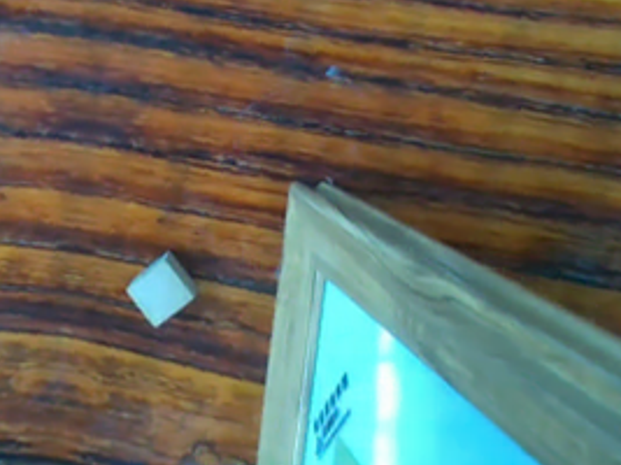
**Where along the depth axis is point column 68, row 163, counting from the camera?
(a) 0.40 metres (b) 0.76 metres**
a

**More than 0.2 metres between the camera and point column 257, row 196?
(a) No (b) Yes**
b

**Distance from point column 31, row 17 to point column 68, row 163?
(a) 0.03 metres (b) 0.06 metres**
b

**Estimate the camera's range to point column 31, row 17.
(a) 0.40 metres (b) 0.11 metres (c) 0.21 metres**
a

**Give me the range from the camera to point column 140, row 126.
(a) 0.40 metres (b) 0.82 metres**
a

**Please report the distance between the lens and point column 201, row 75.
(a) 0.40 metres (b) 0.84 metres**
a

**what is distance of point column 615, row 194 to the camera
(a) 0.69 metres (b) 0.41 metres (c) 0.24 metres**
b

